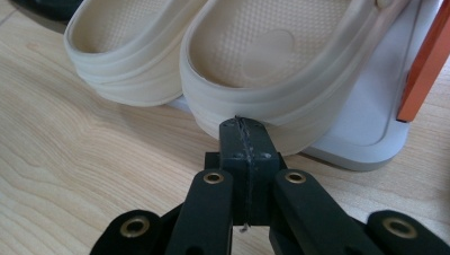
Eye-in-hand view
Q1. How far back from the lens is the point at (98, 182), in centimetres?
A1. Approx. 16.9 cm.

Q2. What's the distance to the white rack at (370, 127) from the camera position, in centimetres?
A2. Approx. 13.5 cm.

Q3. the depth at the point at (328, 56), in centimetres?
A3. Approx. 9.9 cm.

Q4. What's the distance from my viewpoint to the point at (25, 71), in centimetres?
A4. Approx. 25.3 cm.

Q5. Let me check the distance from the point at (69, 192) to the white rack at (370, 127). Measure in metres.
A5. Approx. 0.199 m.

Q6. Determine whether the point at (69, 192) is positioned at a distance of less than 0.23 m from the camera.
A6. Yes.

